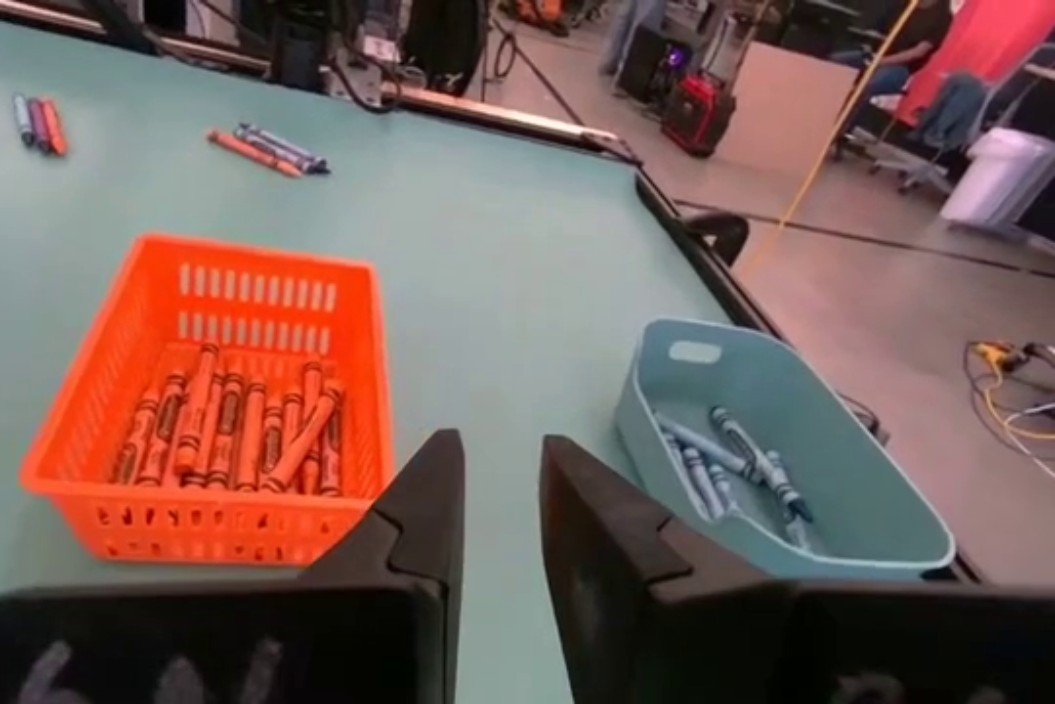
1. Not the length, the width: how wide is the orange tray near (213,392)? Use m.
The orange tray near (213,392): about 0.112 m.
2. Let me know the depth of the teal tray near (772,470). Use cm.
The camera is 33.4 cm from the teal tray near (772,470).
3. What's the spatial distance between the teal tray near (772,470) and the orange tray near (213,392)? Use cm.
Straight line: 28.6 cm.
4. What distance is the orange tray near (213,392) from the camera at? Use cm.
28.9 cm.
